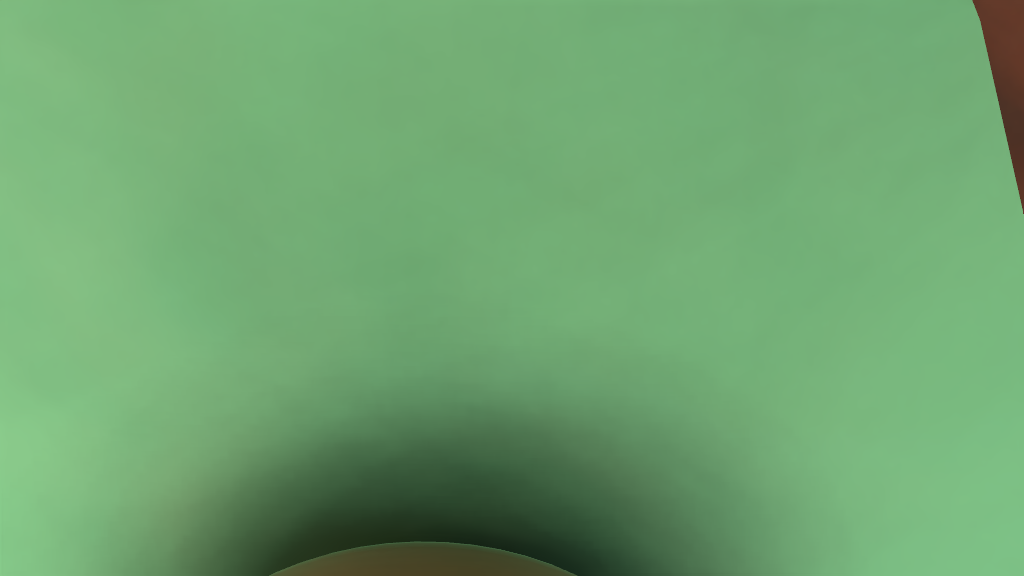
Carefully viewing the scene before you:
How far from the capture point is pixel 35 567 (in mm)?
200

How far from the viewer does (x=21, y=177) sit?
0.526ft

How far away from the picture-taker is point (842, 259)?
0.170 m

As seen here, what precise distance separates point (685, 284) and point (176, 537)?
0.116 metres

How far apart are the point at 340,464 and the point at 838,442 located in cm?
9.9

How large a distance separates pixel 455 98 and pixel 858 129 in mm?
68

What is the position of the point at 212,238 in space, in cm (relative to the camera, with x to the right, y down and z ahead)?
(-5.2, -0.9, 16.6)

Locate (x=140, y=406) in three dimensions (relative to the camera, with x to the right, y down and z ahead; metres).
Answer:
(-0.071, 0.023, 0.182)

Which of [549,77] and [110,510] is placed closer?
[549,77]

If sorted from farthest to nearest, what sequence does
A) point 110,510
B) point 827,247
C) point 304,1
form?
point 110,510
point 827,247
point 304,1

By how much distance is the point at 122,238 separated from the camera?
6.53 inches

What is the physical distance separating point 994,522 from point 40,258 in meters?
0.195

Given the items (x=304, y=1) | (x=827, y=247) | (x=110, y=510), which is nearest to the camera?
(x=304, y=1)

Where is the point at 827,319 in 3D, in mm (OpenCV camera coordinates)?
(58, 6, 176)

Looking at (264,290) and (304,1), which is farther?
(264,290)

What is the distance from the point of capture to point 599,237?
0.167 metres

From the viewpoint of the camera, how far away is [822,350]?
17.9cm

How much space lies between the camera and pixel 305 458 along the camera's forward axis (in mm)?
188

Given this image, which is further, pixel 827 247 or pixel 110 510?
pixel 110 510

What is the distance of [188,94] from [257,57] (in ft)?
0.044

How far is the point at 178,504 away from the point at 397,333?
2.41 inches

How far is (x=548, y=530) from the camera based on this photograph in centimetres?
19.8

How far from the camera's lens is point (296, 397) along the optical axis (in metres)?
0.182
